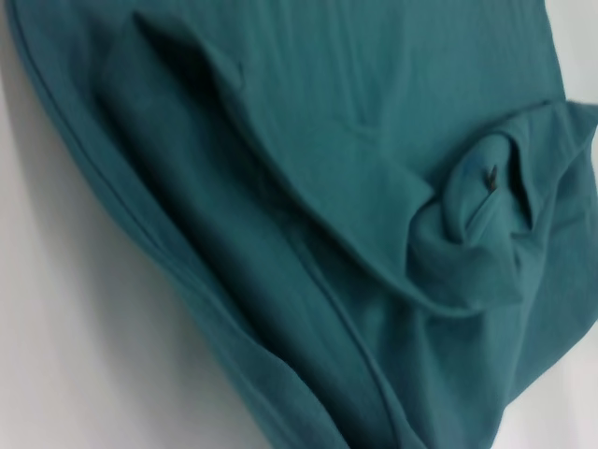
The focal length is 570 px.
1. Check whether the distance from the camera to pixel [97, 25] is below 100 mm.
No.
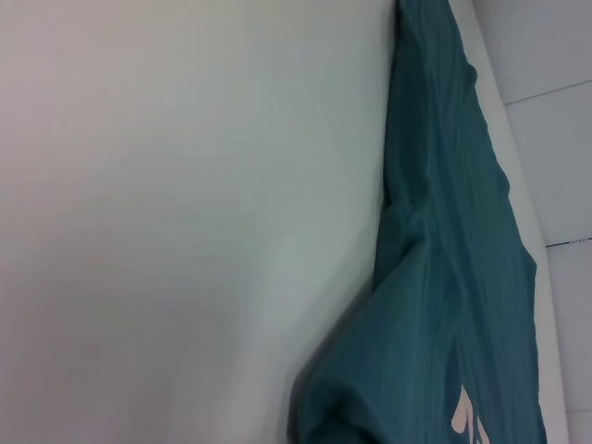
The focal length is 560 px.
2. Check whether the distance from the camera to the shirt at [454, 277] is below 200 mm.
No.
